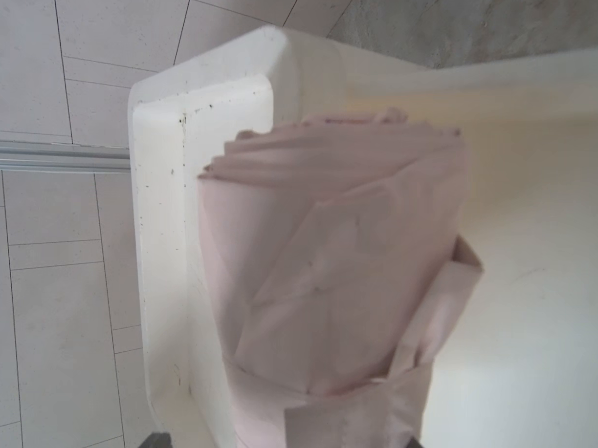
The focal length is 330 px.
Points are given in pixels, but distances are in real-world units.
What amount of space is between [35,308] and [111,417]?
200 mm

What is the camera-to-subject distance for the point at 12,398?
0.430 m

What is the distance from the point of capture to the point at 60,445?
44.0 cm

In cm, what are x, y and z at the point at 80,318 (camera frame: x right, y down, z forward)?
(-35.5, 14.4, 50.0)

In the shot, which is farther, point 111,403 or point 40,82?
point 111,403

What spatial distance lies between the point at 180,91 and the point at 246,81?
64mm

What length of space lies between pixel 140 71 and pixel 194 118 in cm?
28.1

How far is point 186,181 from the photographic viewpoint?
25.9 cm

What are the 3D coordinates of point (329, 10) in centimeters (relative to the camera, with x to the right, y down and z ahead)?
(3.7, -25.0, 44.7)

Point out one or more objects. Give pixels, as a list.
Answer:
- folded pink umbrella (330, 278)

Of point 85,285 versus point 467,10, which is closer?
point 467,10

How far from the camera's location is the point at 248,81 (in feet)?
0.452

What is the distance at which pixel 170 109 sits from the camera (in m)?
0.236

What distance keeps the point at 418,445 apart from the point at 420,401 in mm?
13

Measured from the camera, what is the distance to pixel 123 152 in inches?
22.73

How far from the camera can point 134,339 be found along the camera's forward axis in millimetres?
527

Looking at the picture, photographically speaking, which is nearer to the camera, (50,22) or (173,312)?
(173,312)

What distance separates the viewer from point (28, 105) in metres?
0.450
